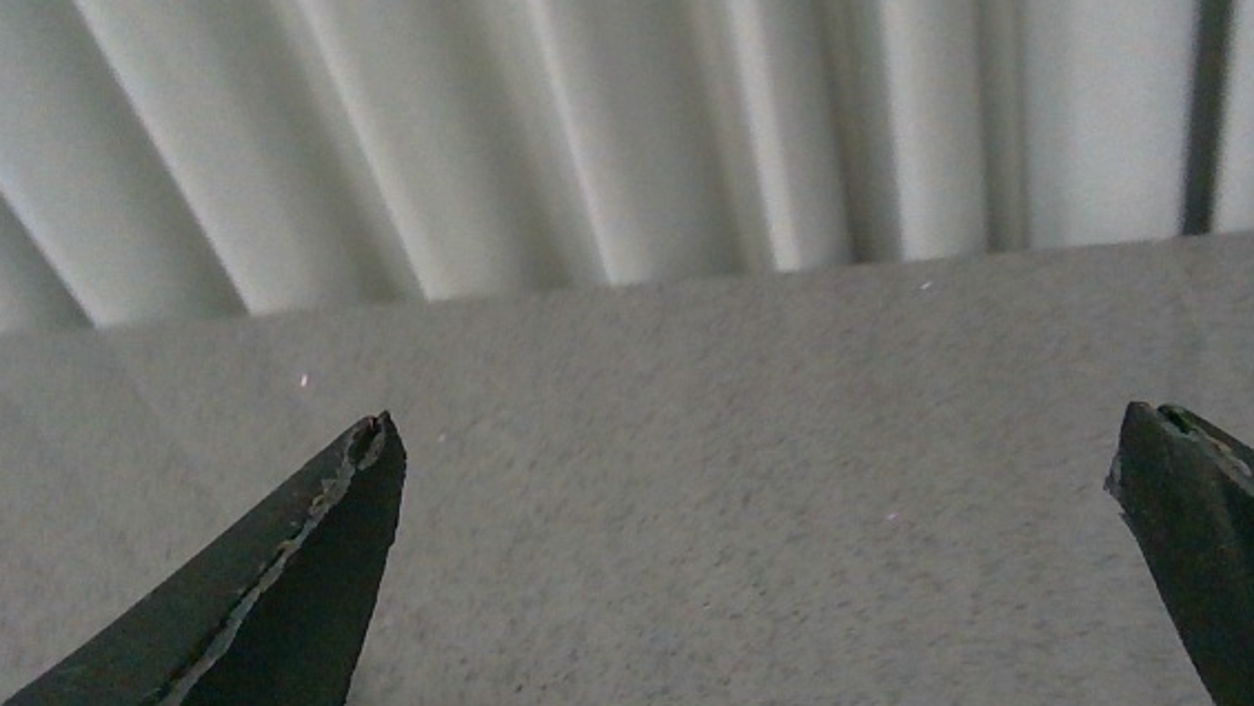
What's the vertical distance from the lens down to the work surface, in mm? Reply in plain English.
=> The camera is at 315 millimetres.
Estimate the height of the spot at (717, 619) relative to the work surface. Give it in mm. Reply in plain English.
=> It's 0 millimetres up.
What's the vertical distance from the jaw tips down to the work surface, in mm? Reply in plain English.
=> I'd estimate 245 millimetres.
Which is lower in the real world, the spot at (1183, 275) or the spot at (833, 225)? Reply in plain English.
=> The spot at (1183, 275) is lower.
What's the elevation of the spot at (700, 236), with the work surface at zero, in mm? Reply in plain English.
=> Its height is 16 millimetres.
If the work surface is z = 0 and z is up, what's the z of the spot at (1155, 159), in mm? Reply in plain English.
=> Its height is 53 millimetres.
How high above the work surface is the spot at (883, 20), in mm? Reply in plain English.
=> Its height is 153 millimetres.
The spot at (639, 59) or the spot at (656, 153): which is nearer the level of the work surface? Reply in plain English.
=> The spot at (656, 153) is lower.
